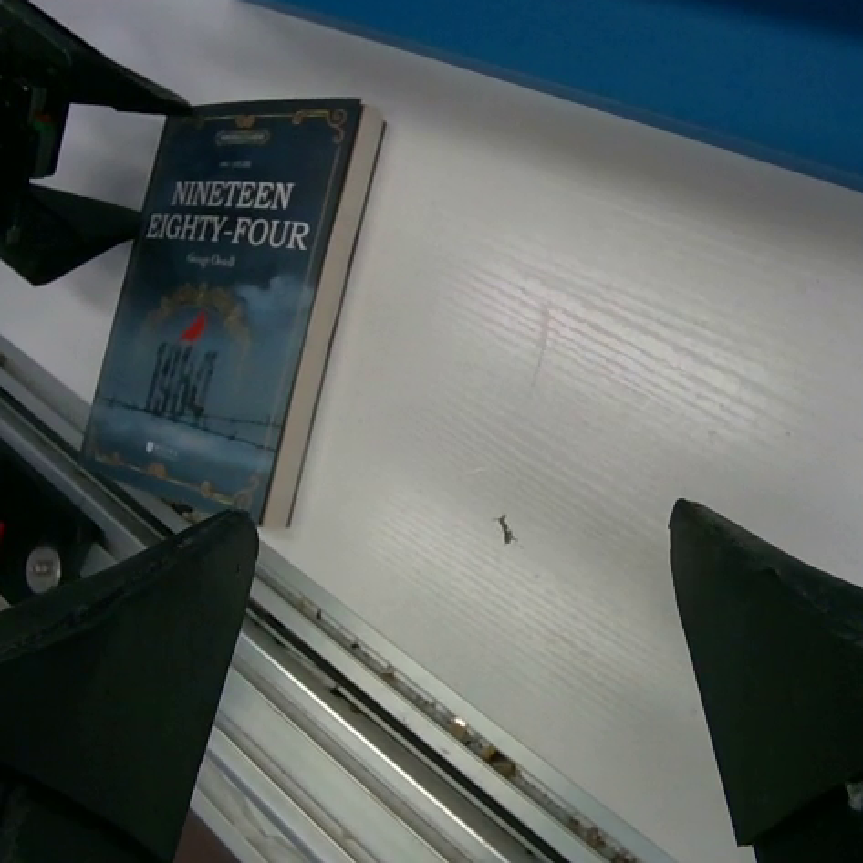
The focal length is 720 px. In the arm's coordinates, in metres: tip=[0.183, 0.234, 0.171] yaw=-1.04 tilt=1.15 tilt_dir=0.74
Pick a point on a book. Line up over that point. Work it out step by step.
Book: at (236, 278)
Going straight down, the gripper lands at: (636, 556)
Error right in the image ≈ -0.187 m
Error up in the image ≈ 0.142 m
Image right, in the arm's axes = (cos(yaw), sin(yaw)) = (cos(-1.04), sin(-1.04)) = (0.506, -0.862)
Image up, in the arm's axes = (-sin(yaw), cos(yaw)) = (0.862, 0.506)
Move = error right × image right + error up × image up = -0.187 × (0.506, -0.862) + 0.142 × (0.862, 0.506) = (0.028, 0.233) m
New position = tip + move = (0.183, 0.234) + (0.028, 0.233) = (0.211, 0.467) m
Length of the move = √(0.028² + 0.233²) = 0.235 m
Already lined up (within 0.02 m)? 0.235 ≥ 0.02, so no
